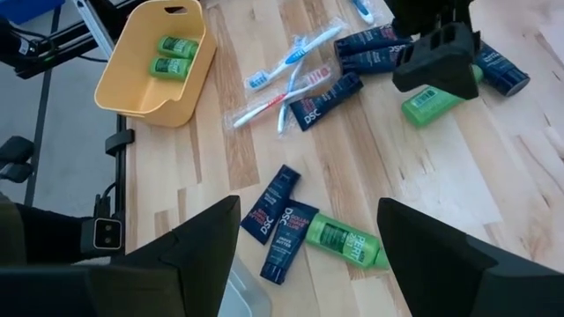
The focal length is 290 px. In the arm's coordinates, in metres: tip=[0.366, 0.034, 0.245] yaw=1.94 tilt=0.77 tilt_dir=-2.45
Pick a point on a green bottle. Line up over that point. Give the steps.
Green bottle: pixel (351, 243)
Going straight down, the gripper lands at: (354, 248)
Gap right in the image ≈ -0.003 m
Gap up in the image ≈ 0.004 m
Image right, in the arm's axes = (cos(yaw), sin(yaw)) = (cos(1.94), sin(1.94)) = (-0.361, 0.933)
Image up, in the arm's axes = (-sin(yaw), cos(yaw)) = (-0.933, -0.361)
Move = gap right × image right + gap up × image up = -0.003 × (-0.361, 0.933) + 0.004 × (-0.933, -0.361) = (-0.003, -0.004) m
Target = tip + move = (0.366, 0.034) + (-0.003, -0.004) = (0.363, 0.030) m
Length of the move = √((-0.003)² + (-0.004)²) = 0.005 m
Lined up before moving (within 0.02 m)? 0.005 < 0.02, so yes
